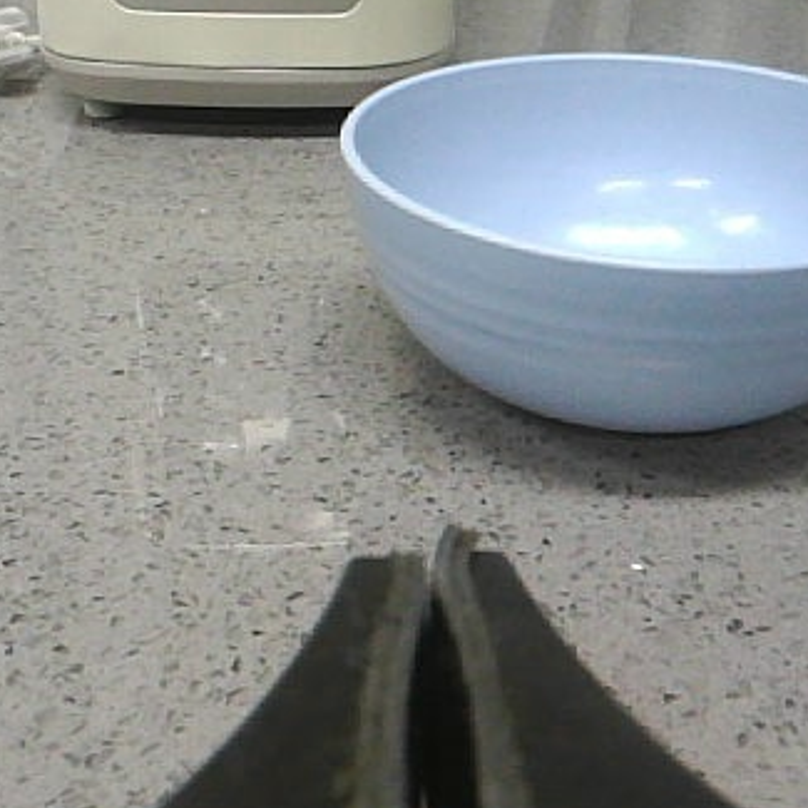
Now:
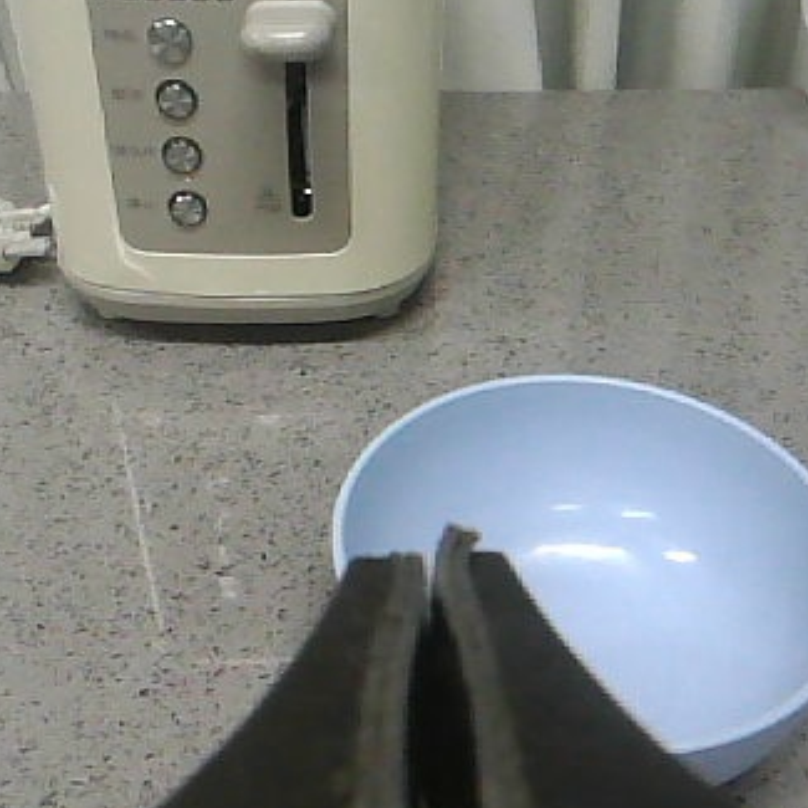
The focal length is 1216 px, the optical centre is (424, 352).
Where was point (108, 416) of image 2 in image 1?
[89, 182]
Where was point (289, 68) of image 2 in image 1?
out of view
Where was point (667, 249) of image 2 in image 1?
hidden
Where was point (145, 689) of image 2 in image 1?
[117, 370]
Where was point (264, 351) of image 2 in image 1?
[265, 142]
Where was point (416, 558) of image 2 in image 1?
on the gripper
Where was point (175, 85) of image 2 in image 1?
out of view
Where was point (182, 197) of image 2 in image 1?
out of view
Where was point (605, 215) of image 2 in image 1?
hidden
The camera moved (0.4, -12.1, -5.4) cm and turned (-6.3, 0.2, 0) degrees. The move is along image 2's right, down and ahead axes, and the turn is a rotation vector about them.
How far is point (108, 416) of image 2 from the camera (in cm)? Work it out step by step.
In image 1: (89, 182)
Lens distortion: small
Corrected for the turn = (89, 182) rotated by (6.3, -0.2, 0) degrees = (77, 43)
Parallax in y = 43 − 416 = -373 px
Pixels from centre = 43 − 352 = -309 px
Depth = (focal length × move down − pixels from centre × move ahead) ÷ parallax = (1216 × (-12.1) − (-309) × (-5.4)) ÷ (-373) = (-14713.6 − 1668.6) ÷ (-373) = -16382.2 ÷ (-373) = 43.9 cm
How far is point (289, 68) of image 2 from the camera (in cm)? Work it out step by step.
In image 1: out of view, so can't triangulate
Depth ≈ 40.1 cm
